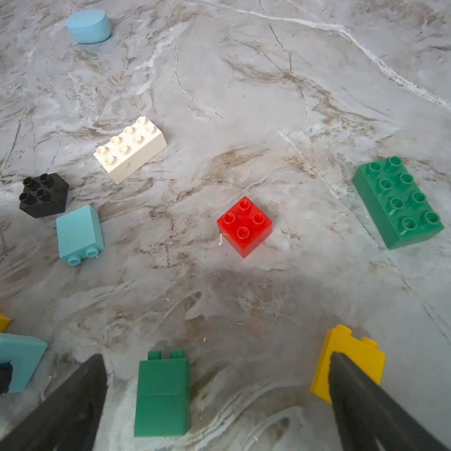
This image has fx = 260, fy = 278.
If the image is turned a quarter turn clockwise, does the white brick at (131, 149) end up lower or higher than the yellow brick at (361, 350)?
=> higher
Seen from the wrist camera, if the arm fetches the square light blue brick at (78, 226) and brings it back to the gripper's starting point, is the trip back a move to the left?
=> no
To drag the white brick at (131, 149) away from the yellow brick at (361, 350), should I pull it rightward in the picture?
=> no
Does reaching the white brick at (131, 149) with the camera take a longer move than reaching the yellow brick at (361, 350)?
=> yes
